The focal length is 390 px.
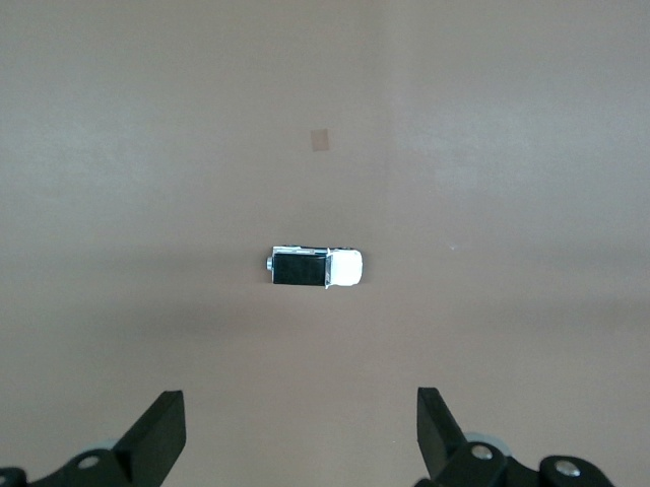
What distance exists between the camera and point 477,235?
566 mm

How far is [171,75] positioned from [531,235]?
0.554 m

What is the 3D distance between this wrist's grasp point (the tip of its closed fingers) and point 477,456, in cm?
8.0

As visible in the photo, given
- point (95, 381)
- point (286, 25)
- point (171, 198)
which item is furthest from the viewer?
point (95, 381)

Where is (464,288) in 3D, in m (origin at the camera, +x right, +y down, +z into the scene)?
(0.201, 0.060, 0.578)

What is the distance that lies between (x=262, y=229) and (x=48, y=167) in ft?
1.032

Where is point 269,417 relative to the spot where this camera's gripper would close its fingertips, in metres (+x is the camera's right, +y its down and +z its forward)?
(-0.081, 0.202, 0.446)

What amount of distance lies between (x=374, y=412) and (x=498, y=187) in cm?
38.5

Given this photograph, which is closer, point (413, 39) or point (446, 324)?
point (413, 39)

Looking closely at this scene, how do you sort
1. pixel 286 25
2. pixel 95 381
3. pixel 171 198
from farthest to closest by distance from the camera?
1. pixel 95 381
2. pixel 171 198
3. pixel 286 25

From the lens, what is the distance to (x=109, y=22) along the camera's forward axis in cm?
52.3

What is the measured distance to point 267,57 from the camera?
1.736 feet

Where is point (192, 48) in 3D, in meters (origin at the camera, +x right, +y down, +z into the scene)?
(-0.183, -0.270, 0.527)

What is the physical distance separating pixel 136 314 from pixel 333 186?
1.143 ft

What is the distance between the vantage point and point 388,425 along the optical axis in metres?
0.611

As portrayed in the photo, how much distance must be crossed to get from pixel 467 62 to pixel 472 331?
0.382 metres

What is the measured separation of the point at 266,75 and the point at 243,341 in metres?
0.383

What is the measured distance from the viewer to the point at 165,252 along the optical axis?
0.570 meters

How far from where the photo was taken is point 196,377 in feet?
1.968

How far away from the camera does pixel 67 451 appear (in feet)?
2.021

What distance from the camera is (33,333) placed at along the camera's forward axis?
588 millimetres

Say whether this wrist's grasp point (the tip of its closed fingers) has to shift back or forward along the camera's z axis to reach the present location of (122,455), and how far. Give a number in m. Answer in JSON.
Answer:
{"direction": "back", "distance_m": 0.052}

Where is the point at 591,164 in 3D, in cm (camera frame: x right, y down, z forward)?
(37.1, -11.7, 55.0)

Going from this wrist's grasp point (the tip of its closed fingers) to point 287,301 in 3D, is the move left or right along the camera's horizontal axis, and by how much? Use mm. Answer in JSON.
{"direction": "left", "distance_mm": 49}

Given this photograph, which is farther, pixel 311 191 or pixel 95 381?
pixel 95 381

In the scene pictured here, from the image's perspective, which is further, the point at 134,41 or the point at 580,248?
the point at 580,248

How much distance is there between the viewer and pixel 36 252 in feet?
1.869
